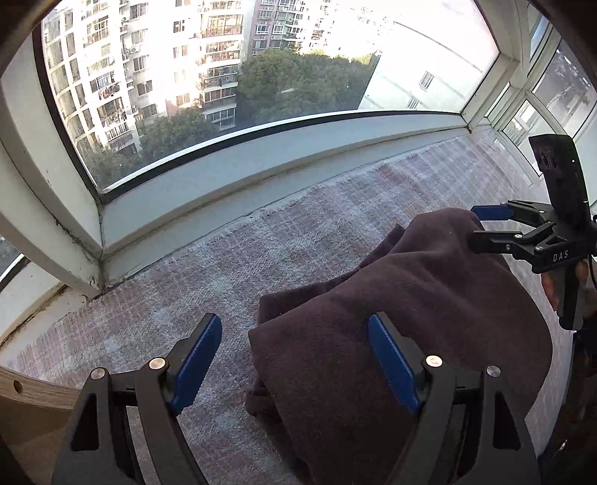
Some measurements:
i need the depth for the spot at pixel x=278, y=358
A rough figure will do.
10 centimeters

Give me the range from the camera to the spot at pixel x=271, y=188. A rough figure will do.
19 centimeters

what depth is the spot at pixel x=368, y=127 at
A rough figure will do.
26 centimeters

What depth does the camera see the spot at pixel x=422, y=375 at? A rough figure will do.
6 centimeters

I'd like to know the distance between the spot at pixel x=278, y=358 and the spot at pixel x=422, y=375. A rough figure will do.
7 centimeters

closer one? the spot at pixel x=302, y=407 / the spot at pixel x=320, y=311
the spot at pixel x=302, y=407

